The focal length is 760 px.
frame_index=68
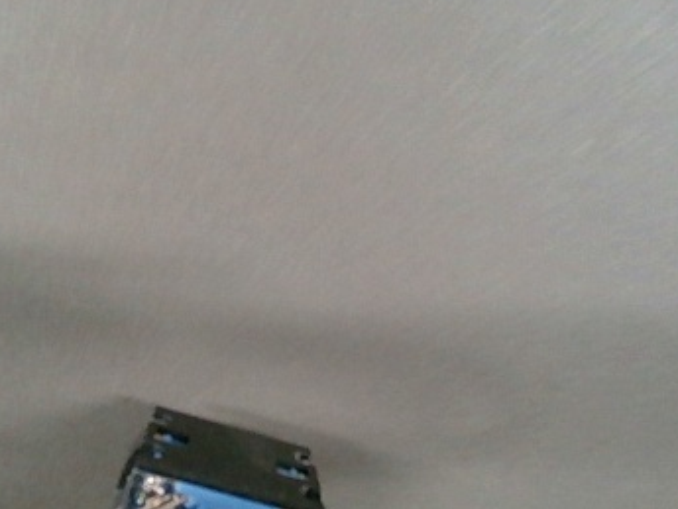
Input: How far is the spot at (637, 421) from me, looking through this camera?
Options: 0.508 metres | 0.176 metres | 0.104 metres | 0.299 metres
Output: 0.176 metres
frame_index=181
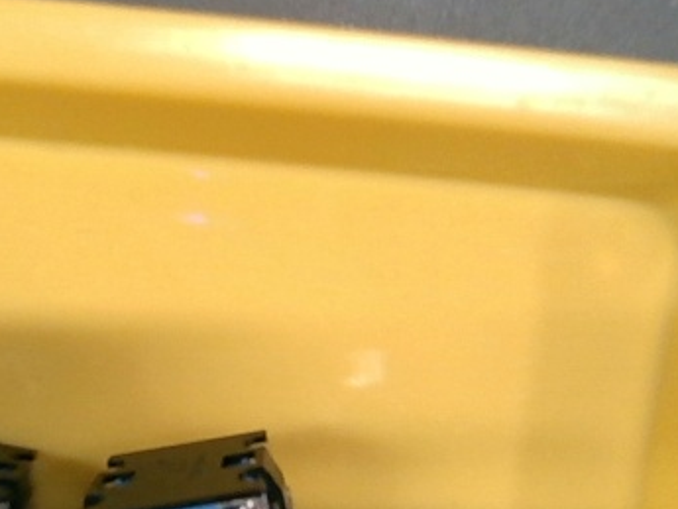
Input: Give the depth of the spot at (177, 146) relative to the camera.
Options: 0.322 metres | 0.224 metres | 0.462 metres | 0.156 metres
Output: 0.156 metres
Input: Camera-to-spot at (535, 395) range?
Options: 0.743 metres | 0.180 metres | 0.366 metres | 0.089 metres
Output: 0.180 metres
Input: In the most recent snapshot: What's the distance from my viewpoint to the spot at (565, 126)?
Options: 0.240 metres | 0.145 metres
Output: 0.145 metres
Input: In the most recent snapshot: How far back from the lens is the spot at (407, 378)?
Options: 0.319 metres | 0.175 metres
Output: 0.175 metres
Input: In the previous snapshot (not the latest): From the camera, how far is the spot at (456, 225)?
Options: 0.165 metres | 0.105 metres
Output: 0.165 metres
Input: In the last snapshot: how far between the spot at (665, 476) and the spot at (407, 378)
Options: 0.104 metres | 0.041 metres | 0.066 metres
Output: 0.066 metres
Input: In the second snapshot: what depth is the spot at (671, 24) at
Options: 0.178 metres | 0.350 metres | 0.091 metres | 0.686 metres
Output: 0.178 metres
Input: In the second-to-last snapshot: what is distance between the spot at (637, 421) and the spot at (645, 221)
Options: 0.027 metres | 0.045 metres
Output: 0.045 metres
